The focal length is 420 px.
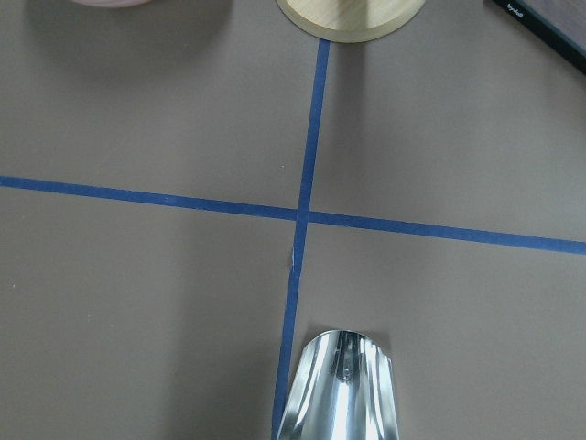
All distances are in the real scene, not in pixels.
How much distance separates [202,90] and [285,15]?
10.1cm

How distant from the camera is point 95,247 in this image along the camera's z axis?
0.385 metres

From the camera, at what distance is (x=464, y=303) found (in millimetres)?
355

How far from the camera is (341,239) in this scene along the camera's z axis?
0.367 m

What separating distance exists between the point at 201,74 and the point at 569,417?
1.405 ft

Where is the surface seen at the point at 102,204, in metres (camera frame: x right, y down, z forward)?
(-0.176, -0.013, 0.387)

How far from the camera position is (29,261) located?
0.389 m

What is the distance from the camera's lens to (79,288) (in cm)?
38.4

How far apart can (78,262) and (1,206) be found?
3.68 inches

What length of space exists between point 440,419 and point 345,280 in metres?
0.138

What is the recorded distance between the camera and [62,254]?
0.387m

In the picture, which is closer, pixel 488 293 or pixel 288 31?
pixel 488 293

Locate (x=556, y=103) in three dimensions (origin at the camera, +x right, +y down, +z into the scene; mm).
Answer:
(223, -98, 359)

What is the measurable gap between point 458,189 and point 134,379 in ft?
1.075

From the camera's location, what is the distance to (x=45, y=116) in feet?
1.304

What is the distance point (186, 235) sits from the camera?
37.9 cm

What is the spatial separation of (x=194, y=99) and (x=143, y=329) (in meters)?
0.212

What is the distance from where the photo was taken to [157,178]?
0.384 m

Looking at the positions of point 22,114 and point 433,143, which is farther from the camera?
point 22,114

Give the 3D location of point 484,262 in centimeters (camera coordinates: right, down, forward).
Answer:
(16.0, 3.7, 35.6)
